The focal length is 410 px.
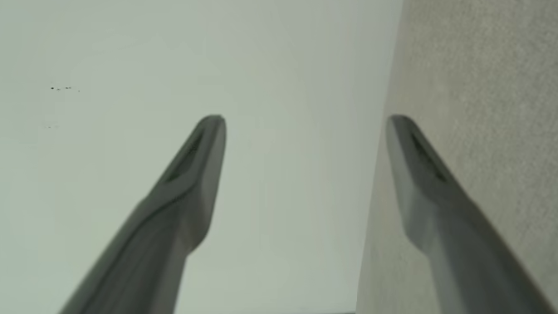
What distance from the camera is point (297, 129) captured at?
0.692 m

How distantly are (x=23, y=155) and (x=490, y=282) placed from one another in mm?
808

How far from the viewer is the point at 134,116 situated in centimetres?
67.6

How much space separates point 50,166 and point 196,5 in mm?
399

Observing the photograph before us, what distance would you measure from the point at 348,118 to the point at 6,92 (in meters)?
0.551

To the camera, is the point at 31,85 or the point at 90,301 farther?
the point at 31,85

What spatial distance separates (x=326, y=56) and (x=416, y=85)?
359 mm

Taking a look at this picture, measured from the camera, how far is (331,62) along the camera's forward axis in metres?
0.623

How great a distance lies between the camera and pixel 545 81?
15.3 centimetres

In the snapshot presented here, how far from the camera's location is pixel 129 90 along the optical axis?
25.48 inches

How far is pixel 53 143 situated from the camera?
2.311 feet

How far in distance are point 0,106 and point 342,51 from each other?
556 millimetres

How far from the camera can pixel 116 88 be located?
64.6cm

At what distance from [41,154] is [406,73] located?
663 mm

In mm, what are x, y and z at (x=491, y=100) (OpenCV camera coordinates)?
(104, -27, 189)

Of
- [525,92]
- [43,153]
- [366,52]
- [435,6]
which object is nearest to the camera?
[525,92]

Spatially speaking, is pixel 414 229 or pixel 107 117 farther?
pixel 107 117

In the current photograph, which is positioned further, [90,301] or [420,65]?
[420,65]

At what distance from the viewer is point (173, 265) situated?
0.079 meters

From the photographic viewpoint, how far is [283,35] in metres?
0.607

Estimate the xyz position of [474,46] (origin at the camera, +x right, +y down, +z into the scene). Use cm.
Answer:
(10.1, -5.7, 19.8)

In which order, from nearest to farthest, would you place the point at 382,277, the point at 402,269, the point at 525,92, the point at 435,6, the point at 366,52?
the point at 525,92 < the point at 435,6 < the point at 402,269 < the point at 382,277 < the point at 366,52

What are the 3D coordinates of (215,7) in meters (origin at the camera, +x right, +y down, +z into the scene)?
(-0.095, -0.222, 0.584)
